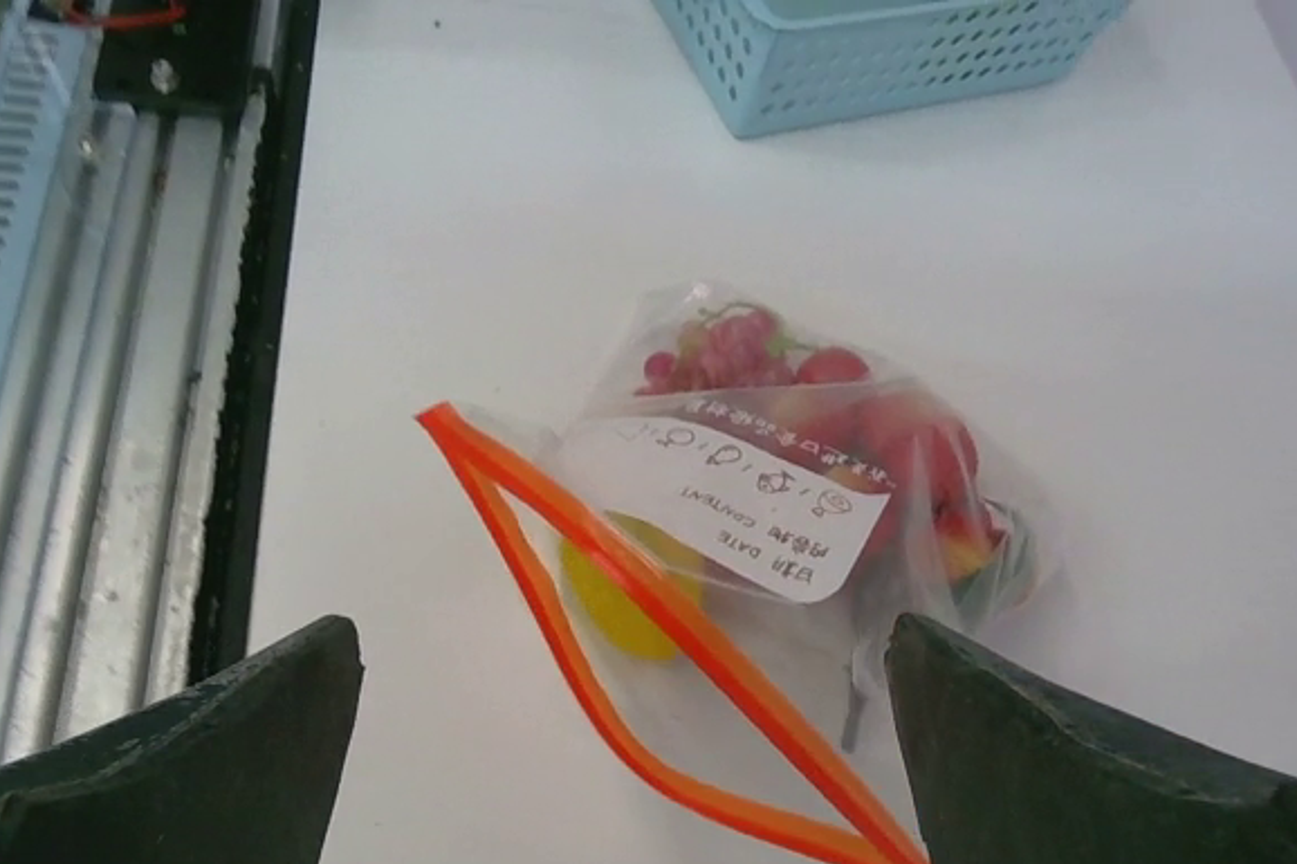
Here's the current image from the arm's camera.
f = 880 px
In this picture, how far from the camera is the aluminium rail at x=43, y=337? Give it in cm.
Roughly 38.3 centimeters
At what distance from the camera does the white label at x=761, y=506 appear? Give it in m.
Roughly 0.266 meters
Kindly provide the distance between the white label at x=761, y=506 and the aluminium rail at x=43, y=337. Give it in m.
Roughly 0.330 meters
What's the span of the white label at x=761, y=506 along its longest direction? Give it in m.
Roughly 0.100 meters
